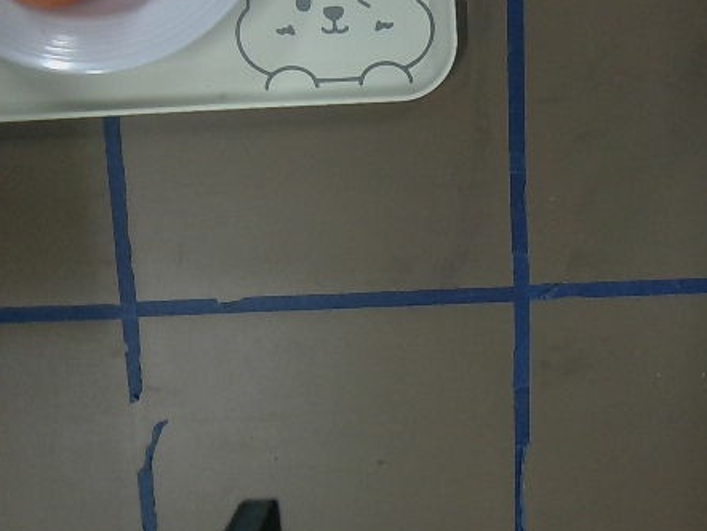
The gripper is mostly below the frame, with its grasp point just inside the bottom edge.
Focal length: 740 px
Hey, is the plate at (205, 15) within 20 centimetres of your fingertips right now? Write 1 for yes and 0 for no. 0
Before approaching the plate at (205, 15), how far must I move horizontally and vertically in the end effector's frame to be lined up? left: 15.2 centimetres, up: 15.9 centimetres
